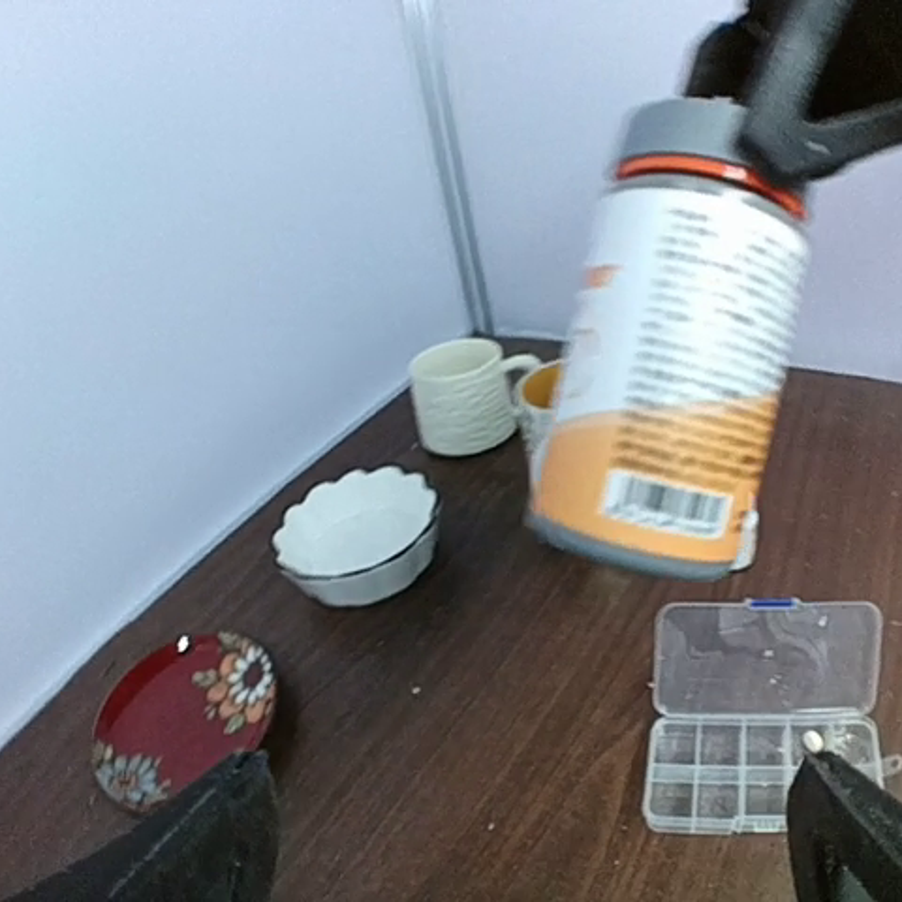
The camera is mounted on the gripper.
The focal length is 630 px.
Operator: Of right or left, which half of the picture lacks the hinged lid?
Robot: left
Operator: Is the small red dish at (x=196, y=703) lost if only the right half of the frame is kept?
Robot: yes
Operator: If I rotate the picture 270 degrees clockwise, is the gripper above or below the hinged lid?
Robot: below
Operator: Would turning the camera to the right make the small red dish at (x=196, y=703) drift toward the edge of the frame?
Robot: yes
